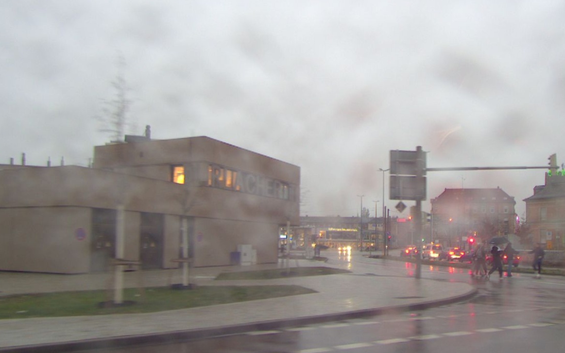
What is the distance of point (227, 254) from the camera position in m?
32.5

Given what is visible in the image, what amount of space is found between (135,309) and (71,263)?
13.0m

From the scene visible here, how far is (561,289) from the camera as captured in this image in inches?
2120

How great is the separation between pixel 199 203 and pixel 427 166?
13.4 m

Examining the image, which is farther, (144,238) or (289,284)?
(144,238)

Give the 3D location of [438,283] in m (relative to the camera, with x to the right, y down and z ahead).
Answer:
(5.48, 3.60, 17.24)

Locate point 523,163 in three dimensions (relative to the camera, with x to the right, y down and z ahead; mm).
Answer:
(12505, -667, 25717)

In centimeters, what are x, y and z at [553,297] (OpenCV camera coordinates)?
(3034, 1294, 5408)

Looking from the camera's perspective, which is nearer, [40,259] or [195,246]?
[40,259]

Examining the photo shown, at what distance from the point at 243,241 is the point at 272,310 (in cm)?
2339

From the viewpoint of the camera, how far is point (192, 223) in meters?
29.7

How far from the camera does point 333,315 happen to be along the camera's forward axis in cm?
992

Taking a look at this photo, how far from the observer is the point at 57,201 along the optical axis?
74.1 feet

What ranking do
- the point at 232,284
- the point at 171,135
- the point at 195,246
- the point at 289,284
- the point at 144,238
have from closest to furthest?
the point at 289,284
the point at 232,284
the point at 144,238
the point at 195,246
the point at 171,135

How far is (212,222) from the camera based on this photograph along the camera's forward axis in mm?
31356

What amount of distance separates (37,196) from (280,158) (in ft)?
63.5

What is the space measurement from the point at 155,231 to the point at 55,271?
613 centimetres

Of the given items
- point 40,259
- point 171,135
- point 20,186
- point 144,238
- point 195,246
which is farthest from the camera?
point 171,135

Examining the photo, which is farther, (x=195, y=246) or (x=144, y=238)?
(x=195, y=246)

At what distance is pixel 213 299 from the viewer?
42.4ft

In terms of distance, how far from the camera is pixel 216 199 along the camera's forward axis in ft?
104

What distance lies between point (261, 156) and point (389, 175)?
45.6 ft

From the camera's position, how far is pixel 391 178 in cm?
2479
